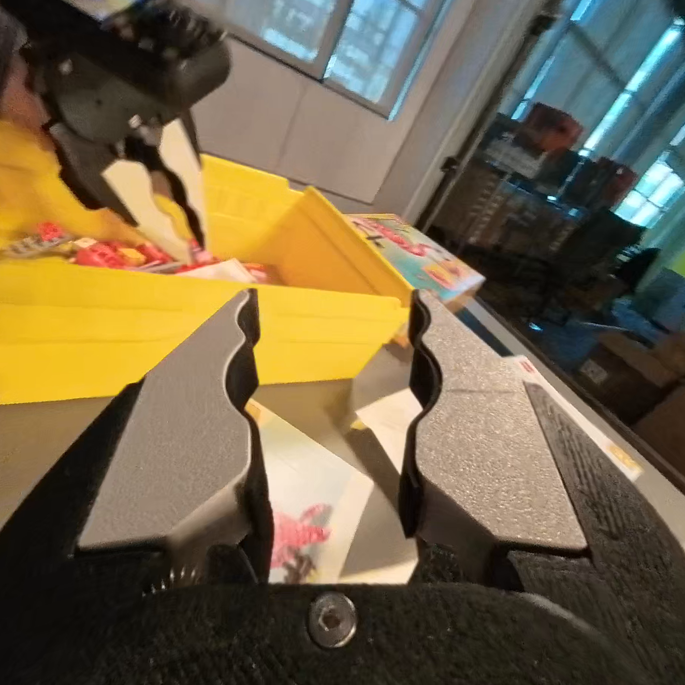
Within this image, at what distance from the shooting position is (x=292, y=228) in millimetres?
474

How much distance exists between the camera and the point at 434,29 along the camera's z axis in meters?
3.042

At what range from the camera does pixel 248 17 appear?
8.190 feet

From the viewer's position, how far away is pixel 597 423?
58.1 centimetres

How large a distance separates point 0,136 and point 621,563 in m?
0.406

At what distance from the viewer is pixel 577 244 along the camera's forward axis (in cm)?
352.2

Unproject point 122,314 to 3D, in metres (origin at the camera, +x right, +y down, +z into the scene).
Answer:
(-0.113, -0.016, 0.213)

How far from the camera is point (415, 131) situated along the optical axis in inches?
136.20

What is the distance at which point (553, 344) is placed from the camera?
320.4 centimetres

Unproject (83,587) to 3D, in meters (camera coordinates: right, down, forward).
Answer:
(-0.035, 0.033, 0.058)

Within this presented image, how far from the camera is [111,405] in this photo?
8.7cm

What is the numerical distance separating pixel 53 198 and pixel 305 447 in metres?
0.288

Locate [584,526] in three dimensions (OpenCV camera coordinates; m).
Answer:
(0.037, 0.028, 0.066)

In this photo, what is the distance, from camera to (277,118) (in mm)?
2895
